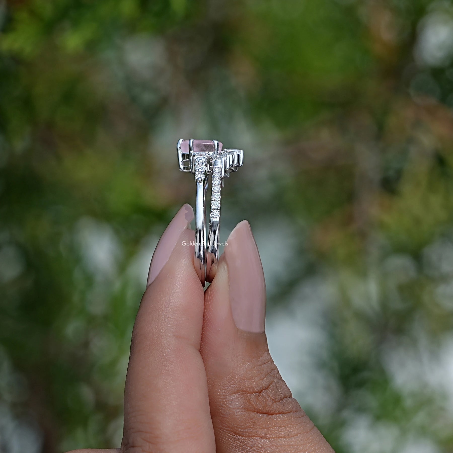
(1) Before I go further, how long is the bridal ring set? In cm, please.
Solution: I'd say 2.4 cm.
